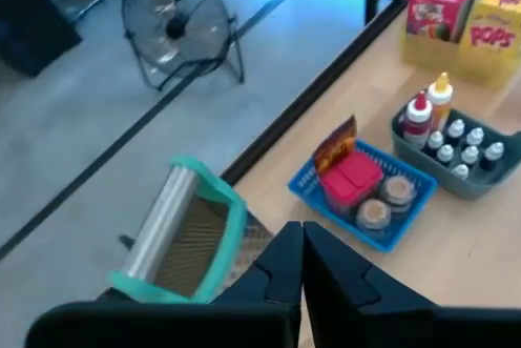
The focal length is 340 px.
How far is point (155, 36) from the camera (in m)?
1.741
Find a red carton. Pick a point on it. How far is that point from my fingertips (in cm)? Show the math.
Where the fingertips would meet: at (299, 236), depth ~ 11.0 cm
Red carton: at (440, 1), depth ~ 47.1 cm
Forward = object depth - fingertip depth = 47.1 - 11.0 = 36.1 cm
Right of the fingertips ~ 23.2 cm
Down from the fingertips ~ -26.4 cm
Total distance = sqrt(forward**2 + right**2 + down**2) = sqrt(36.1**2 + 23.2**2 + (-26.4)**2) = 50.4 cm
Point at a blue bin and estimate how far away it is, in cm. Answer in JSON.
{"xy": [305, 183], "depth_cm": 46.8}
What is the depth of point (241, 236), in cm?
30.2
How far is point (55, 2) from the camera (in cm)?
225.2
